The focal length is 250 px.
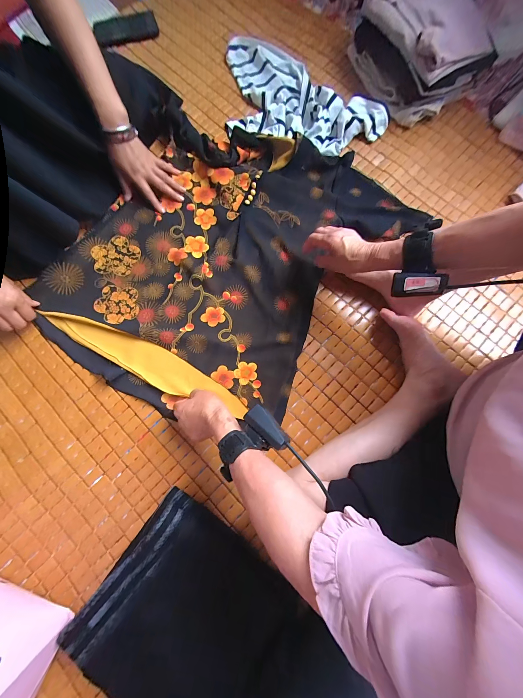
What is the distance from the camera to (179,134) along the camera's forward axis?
23.10 inches

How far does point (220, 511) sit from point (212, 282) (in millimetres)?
437

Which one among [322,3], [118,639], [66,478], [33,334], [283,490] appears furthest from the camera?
[322,3]

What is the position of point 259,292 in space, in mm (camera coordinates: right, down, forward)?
(-5, -121, 537)

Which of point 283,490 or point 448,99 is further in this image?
point 448,99

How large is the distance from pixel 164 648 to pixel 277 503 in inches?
13.23

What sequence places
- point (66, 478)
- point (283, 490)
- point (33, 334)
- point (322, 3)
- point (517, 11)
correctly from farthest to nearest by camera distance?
point (322, 3) → point (517, 11) → point (33, 334) → point (66, 478) → point (283, 490)

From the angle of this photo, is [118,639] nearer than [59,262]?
Yes

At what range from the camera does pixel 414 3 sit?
0.532 metres

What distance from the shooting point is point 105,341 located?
0.500 m

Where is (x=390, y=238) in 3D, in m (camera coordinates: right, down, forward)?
(0.283, -0.242, 0.550)

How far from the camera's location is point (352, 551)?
204mm

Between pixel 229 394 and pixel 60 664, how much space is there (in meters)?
0.475

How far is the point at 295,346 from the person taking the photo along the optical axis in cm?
50.1

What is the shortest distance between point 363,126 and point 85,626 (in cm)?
106.9

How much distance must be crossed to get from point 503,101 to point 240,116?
2.145 ft

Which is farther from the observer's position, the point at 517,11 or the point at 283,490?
the point at 517,11

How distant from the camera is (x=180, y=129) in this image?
1.977 ft

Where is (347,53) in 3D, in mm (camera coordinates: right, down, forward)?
(233, -799, 681)

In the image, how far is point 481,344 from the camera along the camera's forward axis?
504mm

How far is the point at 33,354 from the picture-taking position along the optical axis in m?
0.501

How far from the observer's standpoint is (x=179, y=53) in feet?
2.313

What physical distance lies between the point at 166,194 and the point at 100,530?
690 mm
